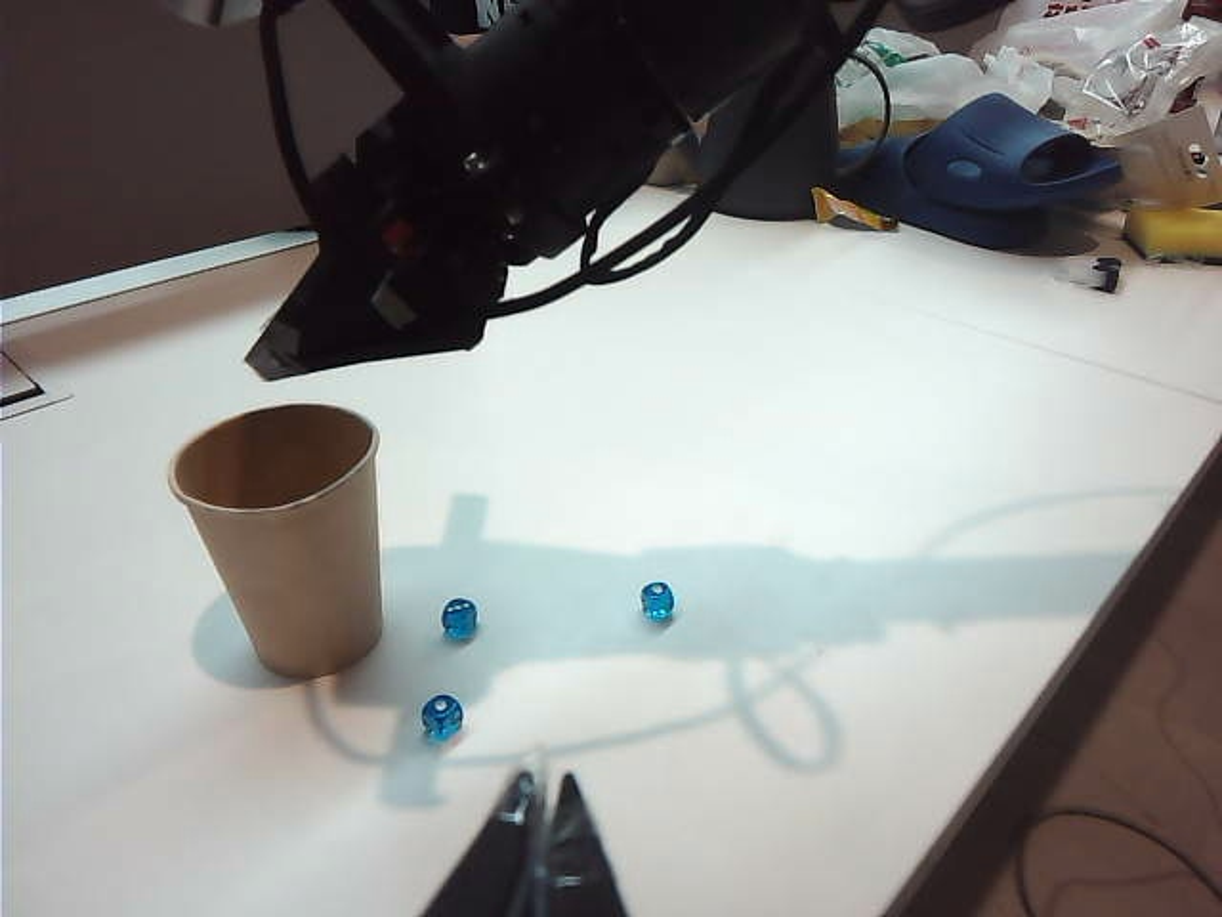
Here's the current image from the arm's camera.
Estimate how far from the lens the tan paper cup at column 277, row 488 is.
36.8 centimetres
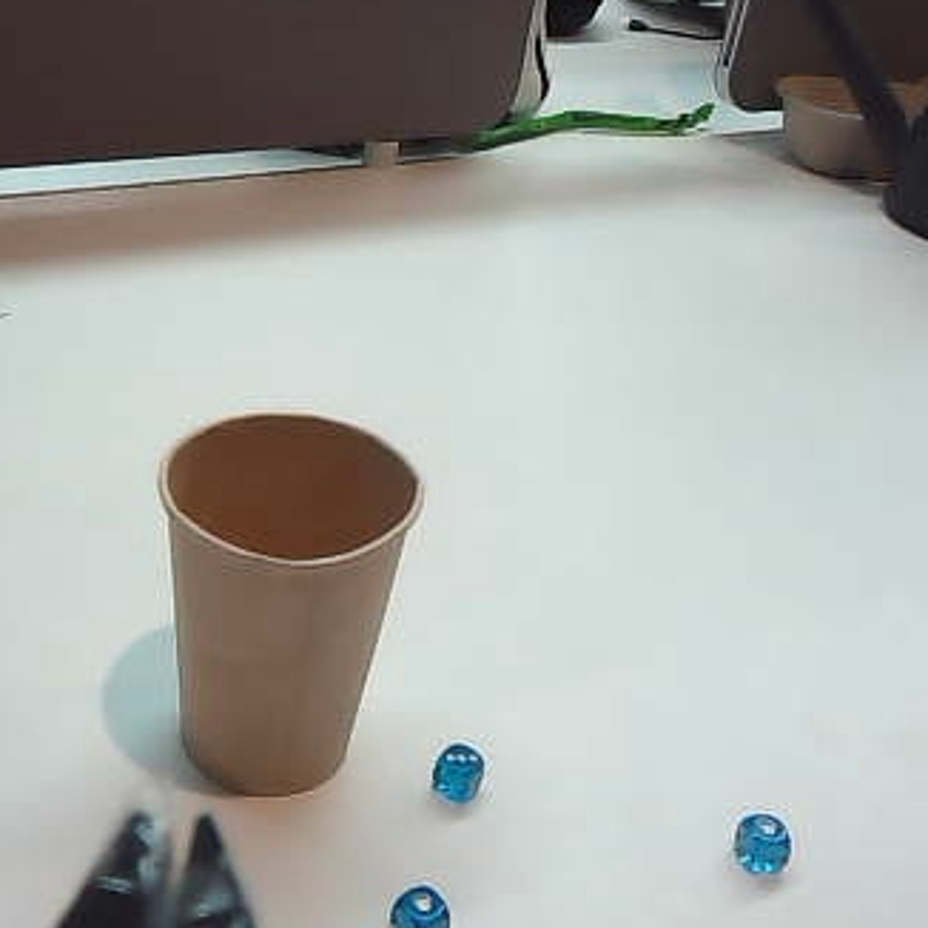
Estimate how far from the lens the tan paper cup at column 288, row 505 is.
39.9 centimetres
